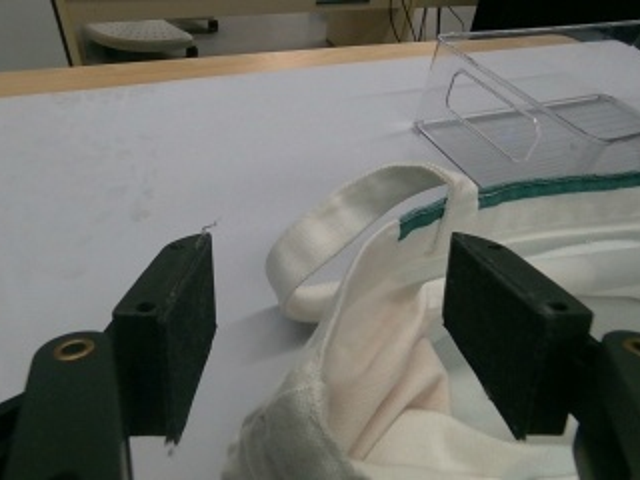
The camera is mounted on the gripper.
**Which is farther out, the surface at (473,333) or the surface at (277,263)?**
surface at (277,263)

**The surface at (333,101) vs the surface at (573,159): is the first one farther from the camera? Answer yes or no.**
Yes

**What's the depth of the surface at (171,391) in this frame, in centimeters?**
7.3

**Is the surface at (139,341) in front of the surface at (407,149), as seen from the camera? Answer yes or no.**
Yes

